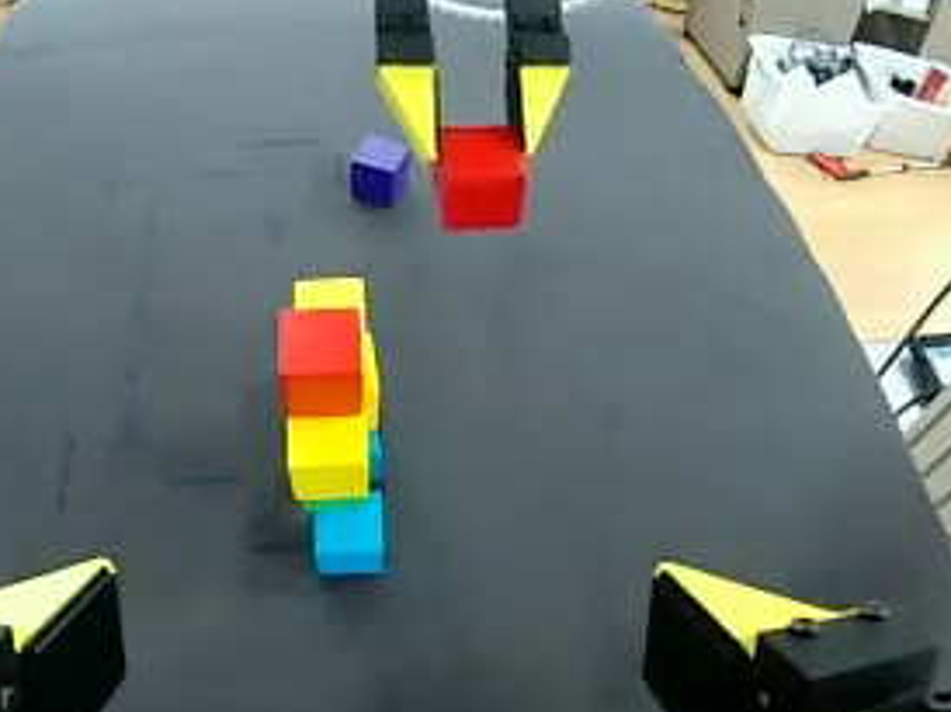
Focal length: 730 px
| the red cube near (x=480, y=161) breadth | 1.3 in |
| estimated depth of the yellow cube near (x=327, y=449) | 10.8 in |
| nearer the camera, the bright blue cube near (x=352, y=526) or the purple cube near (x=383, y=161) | the bright blue cube |
